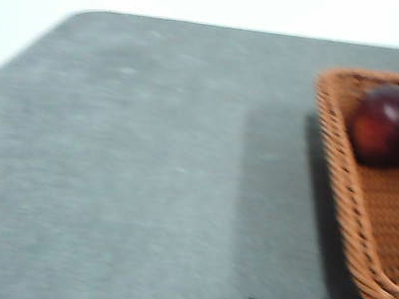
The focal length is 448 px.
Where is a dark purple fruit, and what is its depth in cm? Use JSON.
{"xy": [389, 125], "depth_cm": 35.3}
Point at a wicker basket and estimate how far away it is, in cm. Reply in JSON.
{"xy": [360, 254], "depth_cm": 22.2}
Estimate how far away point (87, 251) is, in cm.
28.6
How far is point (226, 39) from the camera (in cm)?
64.1
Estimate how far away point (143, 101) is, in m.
0.461
